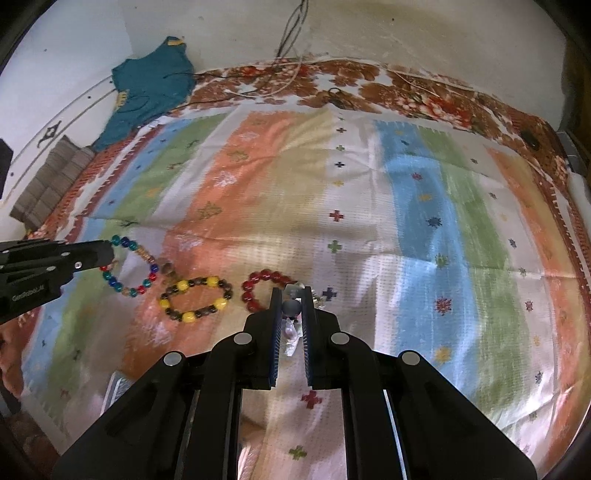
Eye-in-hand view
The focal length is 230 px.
[INFO] distance from camera to the point at (211, 171): 37.8 cm.
[INFO] nearer to lens (the point at (402, 144) / the point at (173, 314)): The point at (173, 314).
[INFO] depth of the point at (241, 253): 27.2 cm.
[INFO] measured depth of the point at (205, 320): 23.2 cm.
